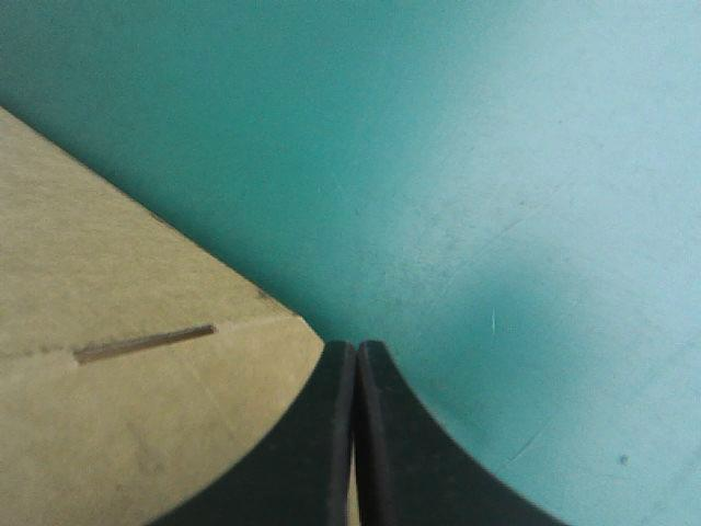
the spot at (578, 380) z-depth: 23.4 cm
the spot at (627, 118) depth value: 23.3 cm
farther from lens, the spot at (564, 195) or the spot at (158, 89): The spot at (158, 89)
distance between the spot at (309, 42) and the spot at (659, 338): 20.9 cm
